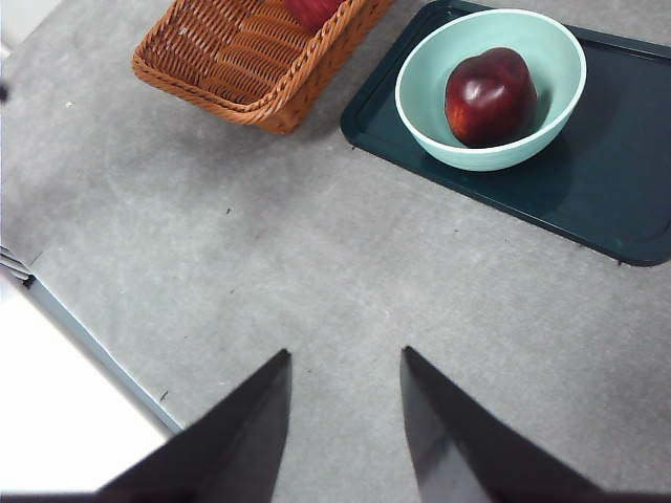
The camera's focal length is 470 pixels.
If the plum is the target, which direction of camera turn would worsen the aim, left or right?
Answer:
left
If someone accidentally deleted half the image and the plum vanished, which half went, left or right?
Answer:
right
Pushed sideways the long way to the frame's border, which border does the dark tray at <619, 210> hit, left or right?
Answer:
left
